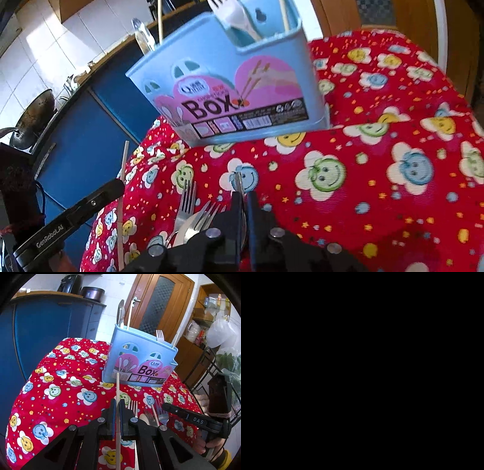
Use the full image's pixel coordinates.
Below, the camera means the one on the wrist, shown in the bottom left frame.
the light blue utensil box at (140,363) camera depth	0.20 metres
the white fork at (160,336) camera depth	0.22 metres
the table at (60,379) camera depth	0.19 metres
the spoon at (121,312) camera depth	0.17 metres
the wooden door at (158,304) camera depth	0.93 metres
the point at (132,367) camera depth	0.20 metres
